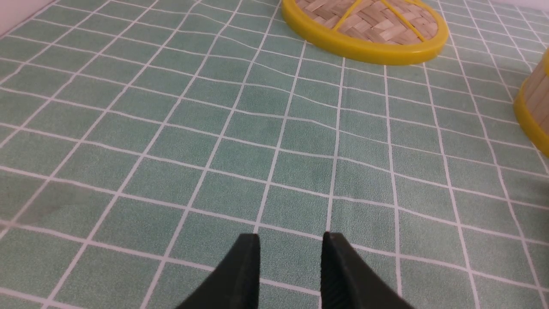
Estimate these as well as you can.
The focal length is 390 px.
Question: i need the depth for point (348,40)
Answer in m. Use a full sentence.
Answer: The camera is separated from point (348,40) by 0.454 m.

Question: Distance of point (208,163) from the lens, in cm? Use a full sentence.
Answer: The camera is separated from point (208,163) by 31.2 cm.

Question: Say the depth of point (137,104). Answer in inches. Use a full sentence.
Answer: Point (137,104) has a depth from the camera of 13.8 in.

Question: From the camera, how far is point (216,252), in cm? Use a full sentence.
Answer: Point (216,252) is at a depth of 25.5 cm.

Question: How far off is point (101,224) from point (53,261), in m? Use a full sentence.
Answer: In the real scene, point (53,261) and point (101,224) are separated by 0.035 m, point to point.

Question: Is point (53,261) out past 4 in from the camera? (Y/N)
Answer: Y

